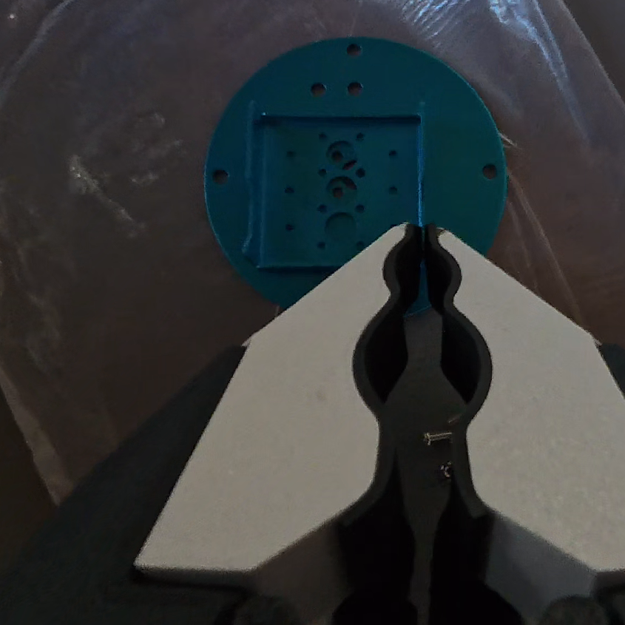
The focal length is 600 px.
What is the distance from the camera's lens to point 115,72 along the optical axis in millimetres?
176

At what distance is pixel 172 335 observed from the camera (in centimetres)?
16.4

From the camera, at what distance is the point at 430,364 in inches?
5.96

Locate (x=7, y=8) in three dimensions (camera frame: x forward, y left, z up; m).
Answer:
(0.183, 0.080, 0.084)

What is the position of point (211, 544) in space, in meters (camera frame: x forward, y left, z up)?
(0.071, 0.010, -0.026)

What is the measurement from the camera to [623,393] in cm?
7.9

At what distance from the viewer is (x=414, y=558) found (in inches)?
5.74

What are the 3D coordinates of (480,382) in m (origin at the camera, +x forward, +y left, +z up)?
(0.088, -0.027, -0.011)

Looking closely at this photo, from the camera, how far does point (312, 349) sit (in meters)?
0.097

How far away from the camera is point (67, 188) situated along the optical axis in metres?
0.173

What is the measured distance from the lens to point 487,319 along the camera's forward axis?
0.319 feet

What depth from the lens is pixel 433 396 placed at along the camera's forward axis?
0.150 meters
